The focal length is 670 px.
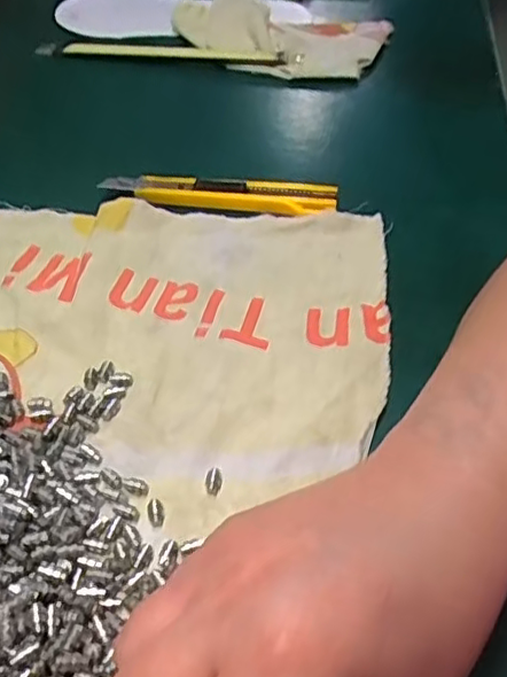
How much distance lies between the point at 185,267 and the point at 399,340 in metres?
0.117

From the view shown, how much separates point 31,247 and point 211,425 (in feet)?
0.522

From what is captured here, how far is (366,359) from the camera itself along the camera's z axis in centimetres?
31.1

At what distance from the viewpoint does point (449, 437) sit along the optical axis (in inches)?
8.09

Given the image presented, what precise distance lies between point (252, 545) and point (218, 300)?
17.5 centimetres

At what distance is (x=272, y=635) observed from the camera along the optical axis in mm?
157

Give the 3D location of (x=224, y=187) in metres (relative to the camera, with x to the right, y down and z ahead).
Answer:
(-0.017, -0.085, 0.392)

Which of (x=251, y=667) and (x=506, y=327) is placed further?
(x=506, y=327)

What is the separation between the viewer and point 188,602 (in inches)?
6.96

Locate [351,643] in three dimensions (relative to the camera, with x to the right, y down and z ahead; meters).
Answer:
(0.023, 0.073, 0.157)

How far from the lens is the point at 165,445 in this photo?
278mm

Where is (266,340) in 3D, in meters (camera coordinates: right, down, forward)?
(0.006, 0.001, 0.323)

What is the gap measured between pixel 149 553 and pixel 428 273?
0.652ft

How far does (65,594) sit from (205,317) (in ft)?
0.498

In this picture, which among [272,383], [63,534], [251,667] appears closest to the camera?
[251,667]

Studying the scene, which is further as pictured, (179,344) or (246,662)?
(179,344)

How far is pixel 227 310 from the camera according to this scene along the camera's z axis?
0.336 metres

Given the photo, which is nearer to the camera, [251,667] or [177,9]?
[251,667]

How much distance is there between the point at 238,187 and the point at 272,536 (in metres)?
0.250

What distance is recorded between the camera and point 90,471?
0.267 m

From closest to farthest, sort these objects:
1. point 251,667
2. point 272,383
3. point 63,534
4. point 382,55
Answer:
point 251,667
point 63,534
point 272,383
point 382,55

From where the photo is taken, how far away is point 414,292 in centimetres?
34.0

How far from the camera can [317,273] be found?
0.355 metres
